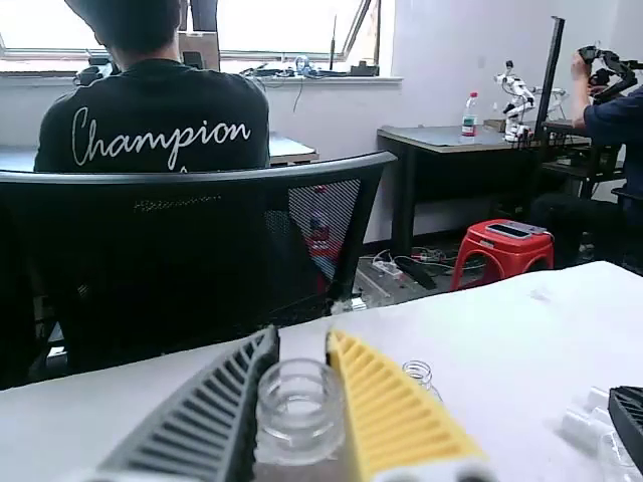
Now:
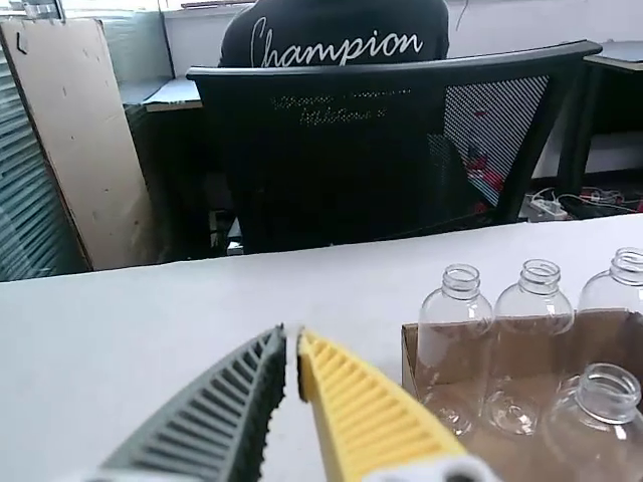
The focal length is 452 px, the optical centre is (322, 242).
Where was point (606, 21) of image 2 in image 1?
[415, 109]
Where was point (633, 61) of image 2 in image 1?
[438, 145]
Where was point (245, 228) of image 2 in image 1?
[69, 332]
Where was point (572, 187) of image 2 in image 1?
[404, 248]
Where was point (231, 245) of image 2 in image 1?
[52, 352]
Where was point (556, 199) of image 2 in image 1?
[392, 260]
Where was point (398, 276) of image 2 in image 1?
hidden
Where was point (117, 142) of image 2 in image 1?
out of view
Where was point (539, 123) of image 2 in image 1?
[357, 216]
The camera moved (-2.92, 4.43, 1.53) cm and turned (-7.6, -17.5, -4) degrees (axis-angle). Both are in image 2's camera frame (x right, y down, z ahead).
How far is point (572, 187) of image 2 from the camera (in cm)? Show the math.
Same point in image 1: (404, 248)
Lens distortion: small
Without the rotation = (404, 248) rotated by (7.6, 17.5, 4) degrees = (563, 196)
Parallax in x = 563 - 572 = -9 px, too small to triangulate
Depth by eye ≈ 213.4 cm
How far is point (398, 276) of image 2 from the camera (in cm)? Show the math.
Same point in image 1: hidden, so can't triangulate
Depth by eye ≈ 44.6 cm
